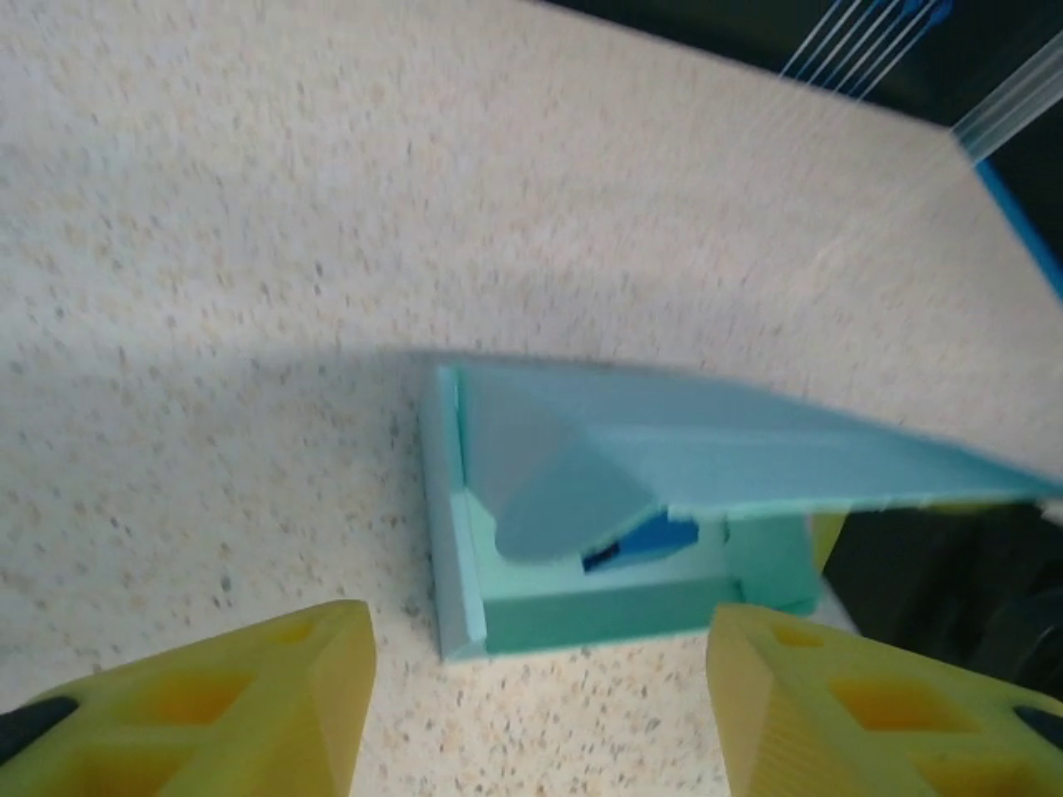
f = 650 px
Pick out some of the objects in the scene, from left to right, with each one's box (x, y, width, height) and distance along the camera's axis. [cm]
1. teal box: [420, 360, 643, 301]; 15.1 cm
2. blue object: [581, 513, 118, 60]; 26.5 cm

